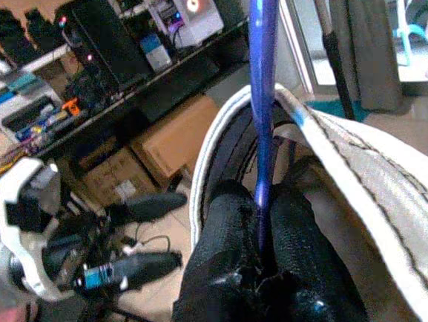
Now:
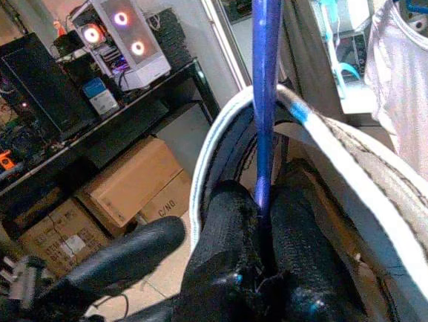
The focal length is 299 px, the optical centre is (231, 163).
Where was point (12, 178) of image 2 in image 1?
[77, 124]
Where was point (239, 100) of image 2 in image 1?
on the gripper
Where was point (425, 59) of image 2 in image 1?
out of view
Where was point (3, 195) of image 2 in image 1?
[71, 137]
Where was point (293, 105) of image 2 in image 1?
on the gripper
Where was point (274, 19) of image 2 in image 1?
on the gripper
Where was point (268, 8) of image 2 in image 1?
on the gripper
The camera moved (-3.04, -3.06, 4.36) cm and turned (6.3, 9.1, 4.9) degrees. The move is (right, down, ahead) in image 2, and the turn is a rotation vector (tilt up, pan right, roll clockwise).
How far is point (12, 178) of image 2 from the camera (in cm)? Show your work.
Same point in image 1: (77, 124)
Lens distortion: small
Without the rotation = (77, 124) rotated by (-6.3, -9.1, -4.9) degrees = (11, 172)
Disparity in y = 172 - 178 = -6 px, too small to triangulate
Depth by eye ≈ 111.9 cm
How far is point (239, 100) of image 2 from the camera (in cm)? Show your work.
Same point in image 1: it moves with the camera, so can't triangulate
Depth by eye ≈ 8.7 cm
